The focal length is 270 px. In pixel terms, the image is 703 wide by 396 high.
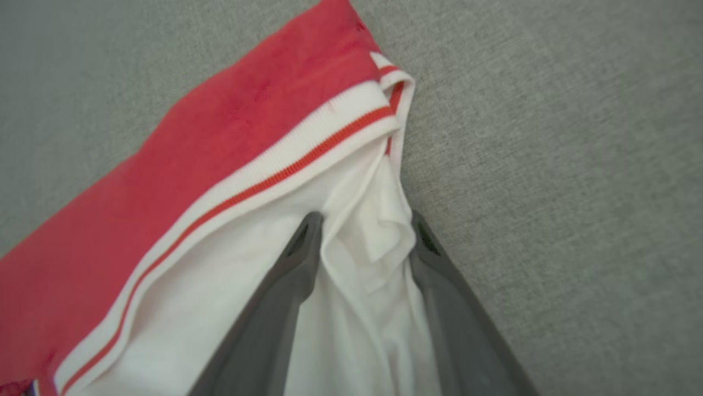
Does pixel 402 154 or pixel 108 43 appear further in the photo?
pixel 108 43

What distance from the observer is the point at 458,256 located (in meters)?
0.089

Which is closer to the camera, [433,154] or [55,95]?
[433,154]

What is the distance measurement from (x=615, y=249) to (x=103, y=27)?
25.9cm

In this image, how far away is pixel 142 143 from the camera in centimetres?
12.4

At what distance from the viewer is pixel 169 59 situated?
129 mm

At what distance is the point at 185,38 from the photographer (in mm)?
129

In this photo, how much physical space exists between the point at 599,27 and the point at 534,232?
76 millimetres

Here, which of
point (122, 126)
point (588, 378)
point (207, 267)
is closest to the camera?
point (588, 378)

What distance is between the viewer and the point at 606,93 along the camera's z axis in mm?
86

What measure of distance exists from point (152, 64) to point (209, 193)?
0.084 meters

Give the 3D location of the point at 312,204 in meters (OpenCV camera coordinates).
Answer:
(-0.014, 0.003, 0.099)

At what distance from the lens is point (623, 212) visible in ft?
0.265

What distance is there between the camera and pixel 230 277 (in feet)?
0.340

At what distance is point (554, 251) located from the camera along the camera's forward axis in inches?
3.29

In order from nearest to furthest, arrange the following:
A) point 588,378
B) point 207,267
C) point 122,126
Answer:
point 588,378 → point 207,267 → point 122,126

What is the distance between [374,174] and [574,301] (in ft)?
0.242

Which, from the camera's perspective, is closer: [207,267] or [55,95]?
[207,267]

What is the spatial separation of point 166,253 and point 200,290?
0.76 inches

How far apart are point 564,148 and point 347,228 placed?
7.6 cm

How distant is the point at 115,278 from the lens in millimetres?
114

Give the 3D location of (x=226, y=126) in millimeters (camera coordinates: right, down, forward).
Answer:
(-48, -27, 104)

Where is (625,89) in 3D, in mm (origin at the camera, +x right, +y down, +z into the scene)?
(91, -35, 85)
